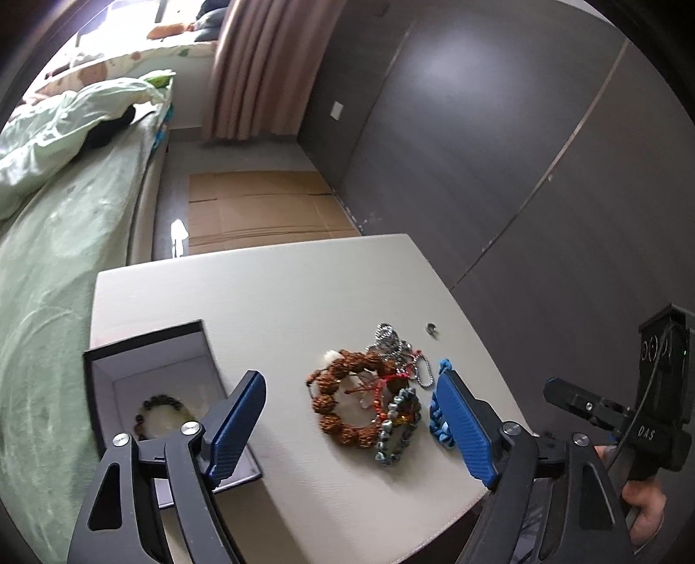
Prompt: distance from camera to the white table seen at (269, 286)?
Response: About 26.9 centimetres.

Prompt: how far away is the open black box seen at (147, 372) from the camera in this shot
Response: About 16.9 centimetres.

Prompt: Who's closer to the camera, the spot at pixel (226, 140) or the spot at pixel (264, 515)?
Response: The spot at pixel (264, 515).

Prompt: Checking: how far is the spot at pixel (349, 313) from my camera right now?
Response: About 28.3 centimetres.

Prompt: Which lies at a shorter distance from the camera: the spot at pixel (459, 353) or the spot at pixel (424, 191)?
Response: The spot at pixel (459, 353).

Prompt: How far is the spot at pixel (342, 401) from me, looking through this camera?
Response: About 22.4 centimetres.

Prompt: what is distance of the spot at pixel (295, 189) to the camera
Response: About 114.3 centimetres.

